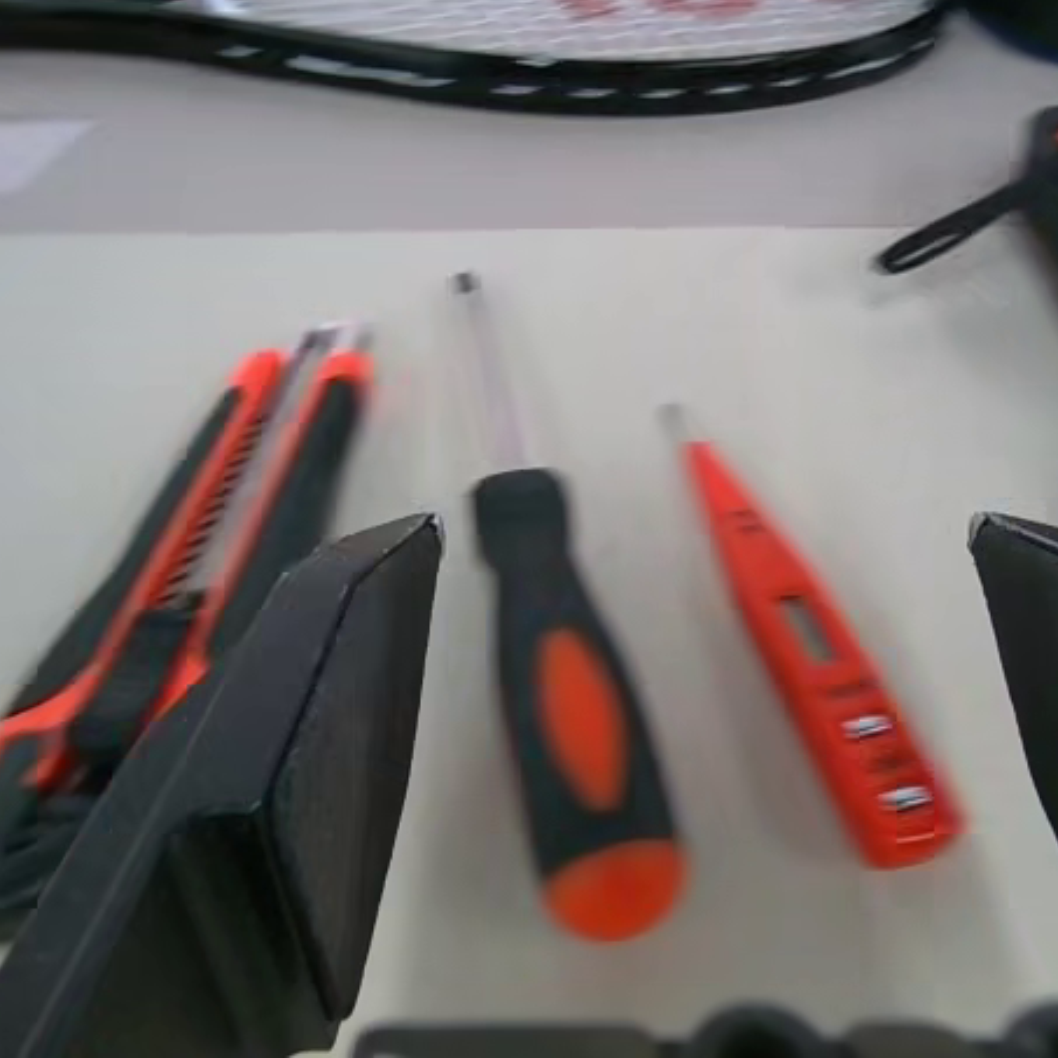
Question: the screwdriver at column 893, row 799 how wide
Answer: Best guess: 1.7 centimeters.

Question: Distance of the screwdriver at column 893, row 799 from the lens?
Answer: The camera is 14.6 centimeters from the screwdriver at column 893, row 799.

